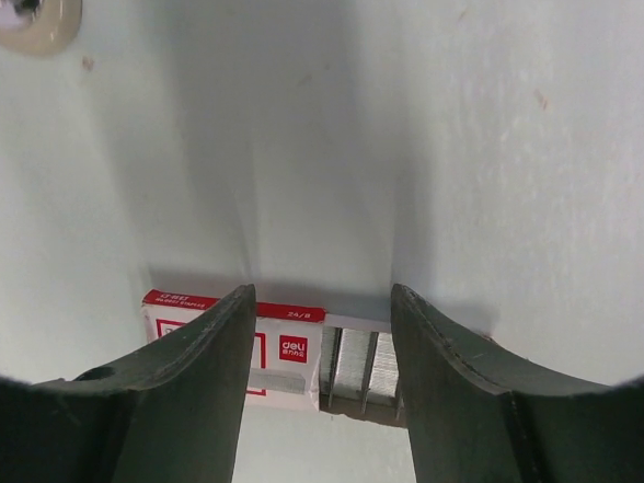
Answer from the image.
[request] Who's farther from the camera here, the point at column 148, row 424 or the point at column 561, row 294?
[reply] point at column 561, row 294
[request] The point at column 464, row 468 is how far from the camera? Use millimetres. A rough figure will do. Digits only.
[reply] 71
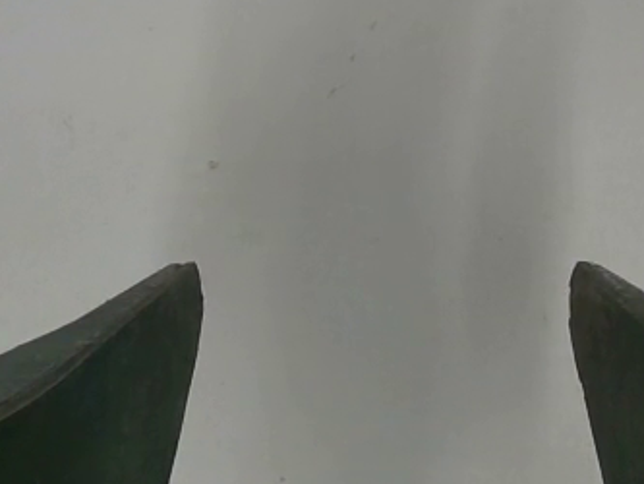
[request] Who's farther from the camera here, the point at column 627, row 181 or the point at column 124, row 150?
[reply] point at column 124, row 150
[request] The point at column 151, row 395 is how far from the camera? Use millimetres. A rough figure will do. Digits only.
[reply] 124
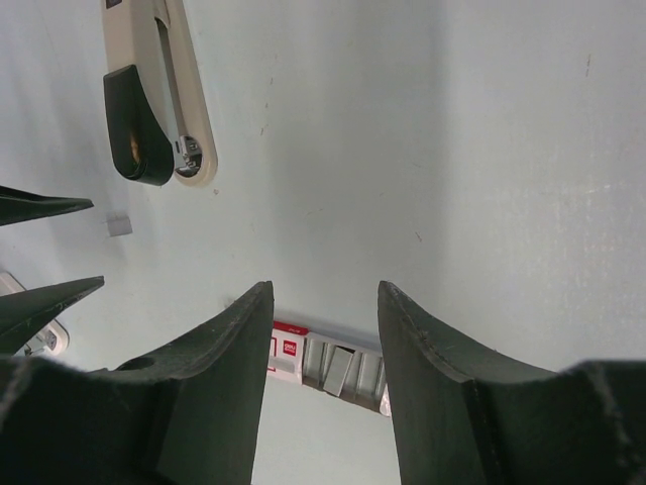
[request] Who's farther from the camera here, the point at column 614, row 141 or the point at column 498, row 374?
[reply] point at column 614, row 141
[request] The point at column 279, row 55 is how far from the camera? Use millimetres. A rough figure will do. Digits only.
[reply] 241
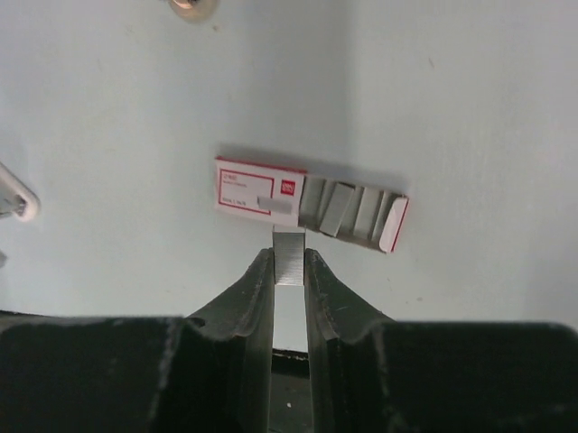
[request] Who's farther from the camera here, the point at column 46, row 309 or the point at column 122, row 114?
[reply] point at column 46, row 309
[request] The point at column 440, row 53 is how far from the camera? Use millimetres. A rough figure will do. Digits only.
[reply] 205
